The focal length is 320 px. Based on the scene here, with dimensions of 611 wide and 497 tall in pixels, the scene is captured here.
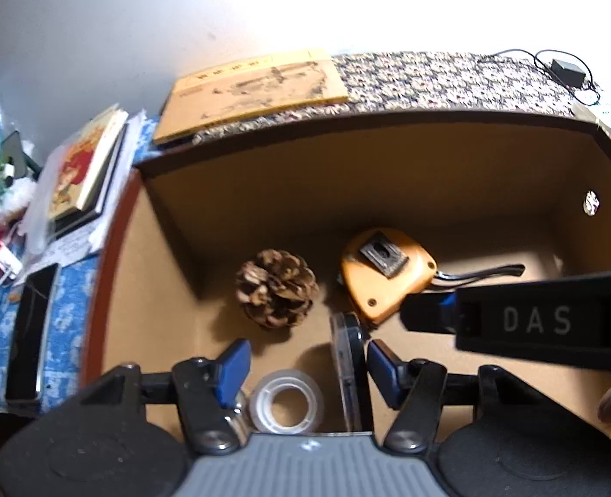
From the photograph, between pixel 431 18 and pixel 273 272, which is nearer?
pixel 273 272

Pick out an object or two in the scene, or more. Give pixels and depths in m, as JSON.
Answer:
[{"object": "tape roll", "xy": [286, 402], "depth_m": 0.181}, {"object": "tape measure", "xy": [385, 274], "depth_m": 0.202}, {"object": "box", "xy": [164, 282], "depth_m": 0.181}, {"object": "booklet", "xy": [255, 89], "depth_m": 0.398}, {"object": "disc case", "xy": [348, 369], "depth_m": 0.151}, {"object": "pine cone", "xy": [277, 289], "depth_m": 0.188}]

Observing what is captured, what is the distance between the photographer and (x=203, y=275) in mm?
238

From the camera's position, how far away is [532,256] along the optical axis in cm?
21.7

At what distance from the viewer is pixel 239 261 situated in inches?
9.63

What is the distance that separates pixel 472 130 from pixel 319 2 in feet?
1.300

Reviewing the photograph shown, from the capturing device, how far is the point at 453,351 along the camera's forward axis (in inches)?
7.39

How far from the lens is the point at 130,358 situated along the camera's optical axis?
13.2 centimetres

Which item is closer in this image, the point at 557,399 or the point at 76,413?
the point at 76,413

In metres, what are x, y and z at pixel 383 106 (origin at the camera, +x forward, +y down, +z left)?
(0.358, -0.175, -0.094)

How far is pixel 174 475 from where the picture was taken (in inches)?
1.75

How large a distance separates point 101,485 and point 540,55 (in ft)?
2.558

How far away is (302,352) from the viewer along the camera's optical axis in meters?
0.203

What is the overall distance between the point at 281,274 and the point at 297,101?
26.4 cm

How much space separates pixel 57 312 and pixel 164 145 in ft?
0.832

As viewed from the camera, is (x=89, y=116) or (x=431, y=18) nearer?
(x=431, y=18)

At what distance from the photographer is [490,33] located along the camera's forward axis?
0.417 meters

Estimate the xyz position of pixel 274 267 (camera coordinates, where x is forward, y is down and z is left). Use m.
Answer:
(0.194, 0.011, 0.018)
